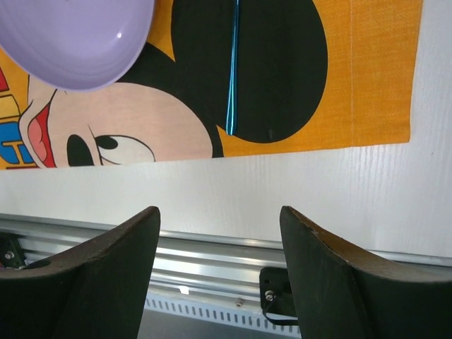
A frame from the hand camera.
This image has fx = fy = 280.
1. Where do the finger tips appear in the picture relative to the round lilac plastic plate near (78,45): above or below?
Below
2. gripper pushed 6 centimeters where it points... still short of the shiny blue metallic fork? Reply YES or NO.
YES
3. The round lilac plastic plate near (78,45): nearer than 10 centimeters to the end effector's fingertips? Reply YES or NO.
NO
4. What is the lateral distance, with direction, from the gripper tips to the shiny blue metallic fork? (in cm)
Right by 0.9 centimeters
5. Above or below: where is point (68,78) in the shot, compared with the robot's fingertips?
Above
